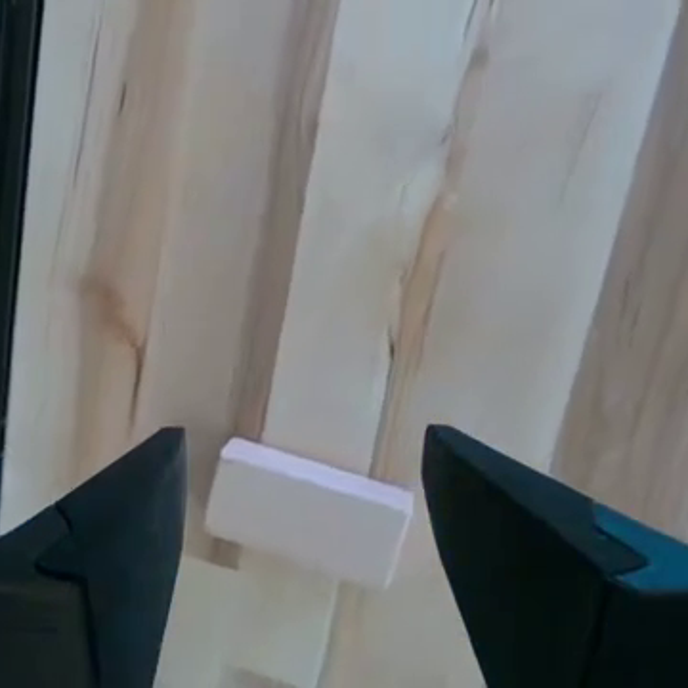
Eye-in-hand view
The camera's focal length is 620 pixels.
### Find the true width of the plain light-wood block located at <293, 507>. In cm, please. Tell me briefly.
3.1 centimeters wide.

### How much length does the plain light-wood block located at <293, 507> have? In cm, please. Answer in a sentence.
That's around 6.0 centimeters.

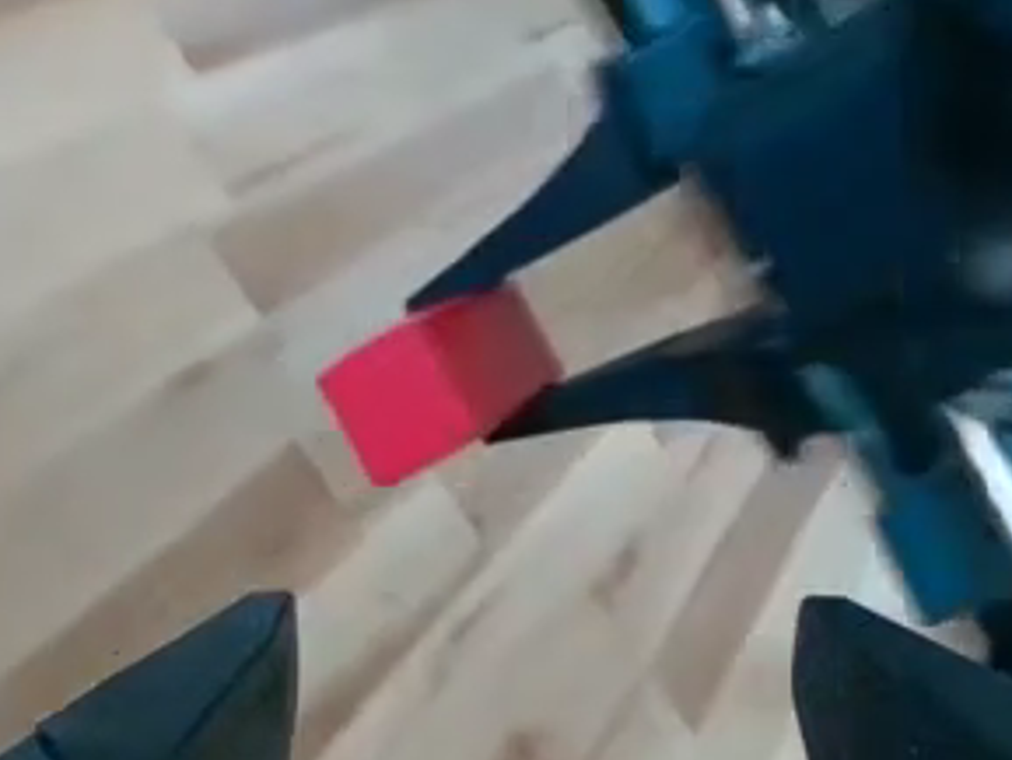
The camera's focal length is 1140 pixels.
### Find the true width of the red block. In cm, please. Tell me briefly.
2.8 centimeters wide.

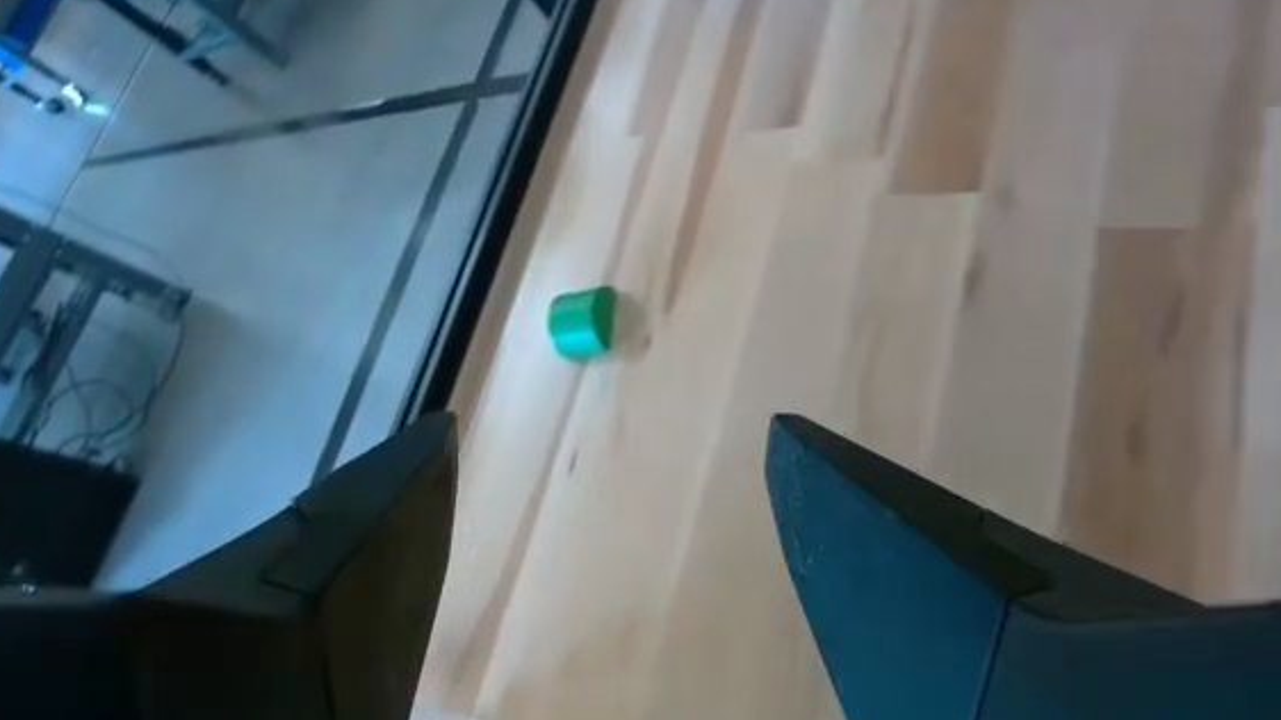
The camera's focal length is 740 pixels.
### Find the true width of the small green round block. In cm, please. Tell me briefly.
3.5 centimeters wide.

